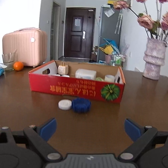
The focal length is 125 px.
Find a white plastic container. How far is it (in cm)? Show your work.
Location: (85, 73)
Edges: (75, 73), (96, 75)
Span in the image = sqrt((96 - 75)^2 + (75 - 73)^2) = 21 px
True span ≈ 9.0 cm
Depth = focal length * true span / span in the image = 125 * 9.0 / 21 = 53.6 cm
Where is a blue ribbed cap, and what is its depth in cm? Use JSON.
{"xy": [81, 105], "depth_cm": 33.0}
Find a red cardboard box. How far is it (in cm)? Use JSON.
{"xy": [74, 89], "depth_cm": 39.0}
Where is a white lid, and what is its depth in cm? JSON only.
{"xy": [65, 104], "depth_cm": 34.5}
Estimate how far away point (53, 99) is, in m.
0.383
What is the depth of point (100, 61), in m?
3.121
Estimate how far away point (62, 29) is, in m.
4.256
